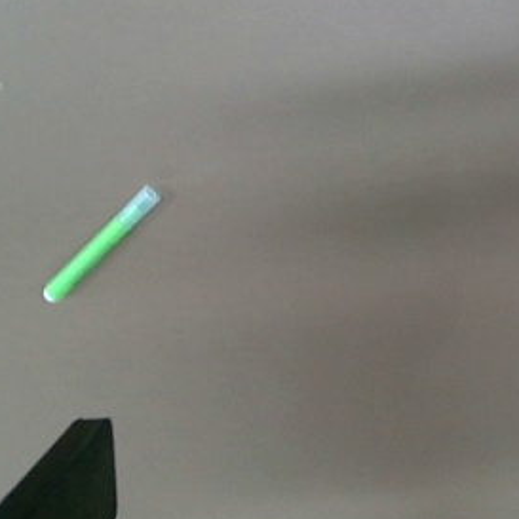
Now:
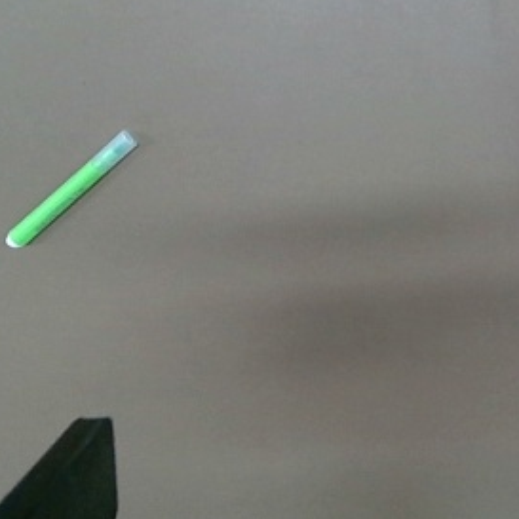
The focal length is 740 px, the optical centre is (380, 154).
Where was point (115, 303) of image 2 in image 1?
[153, 350]
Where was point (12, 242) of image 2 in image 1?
[49, 297]
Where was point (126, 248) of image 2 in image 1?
[159, 298]
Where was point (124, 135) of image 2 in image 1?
[147, 191]
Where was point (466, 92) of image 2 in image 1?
[494, 134]
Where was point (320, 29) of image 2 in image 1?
[336, 76]
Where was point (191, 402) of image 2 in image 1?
[234, 440]
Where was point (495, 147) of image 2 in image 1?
out of view
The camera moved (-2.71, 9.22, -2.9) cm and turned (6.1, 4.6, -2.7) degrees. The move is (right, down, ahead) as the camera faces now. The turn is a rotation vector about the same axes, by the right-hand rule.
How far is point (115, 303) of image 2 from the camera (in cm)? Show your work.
Same point in image 1: (153, 350)
Lens distortion: small
Without the rotation = (153, 350) rotated by (-6.1, -4.6, 2.7) degrees = (65, 431)
Disparity in y = 431 - 303 = 128 px
Pixels from centre = 431 - 154 = 277 px
Depth = (focal length * move down - pixels from centre * move ahead) / disparity = (740 * 9.22 - 277 * (-2.9)) / 128 = (6822.8 - (-803.3)) / 128 = 7626.1 / 128 = 59.6 cm
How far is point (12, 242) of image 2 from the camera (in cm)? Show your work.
Same point in image 1: (49, 297)
Lens distortion: small
Without the rotation = (49, 297) rotated by (-6.1, -4.6, 2.7) degrees = (-44, 370)
Disparity in y = 370 - 242 = 128 px
Pixels from centre = 370 - 154 = 216 px
Depth = (focal length * move down - pixels from centre * move ahead) / disparity = (740 * 9.22 - 216 * (-2.9)) / 128 = (6822.8 - (-626.4)) / 128 = 7449.2 / 128 = 58.2 cm
